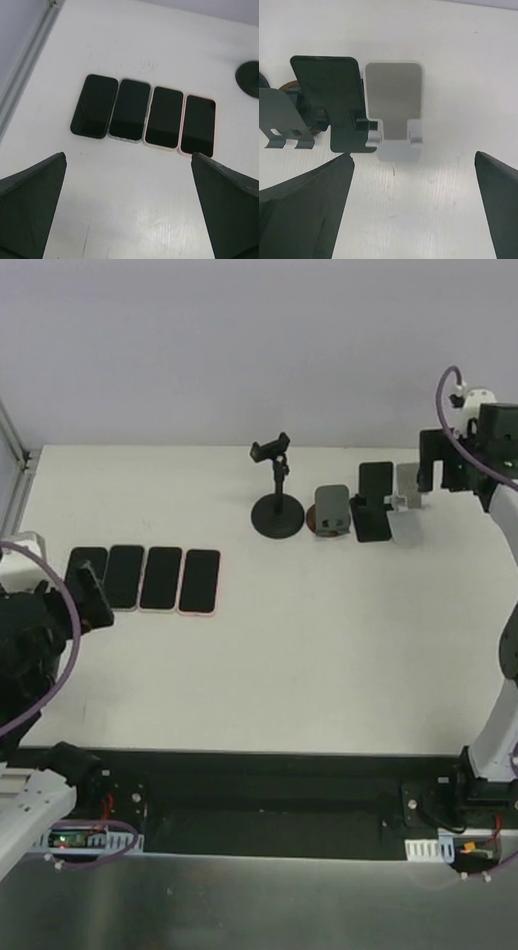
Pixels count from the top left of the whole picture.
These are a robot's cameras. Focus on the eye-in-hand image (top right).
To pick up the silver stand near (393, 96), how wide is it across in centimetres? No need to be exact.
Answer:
It measures about 6 cm.
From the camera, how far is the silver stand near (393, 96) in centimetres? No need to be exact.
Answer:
The camera is 23 cm from the silver stand near (393, 96).
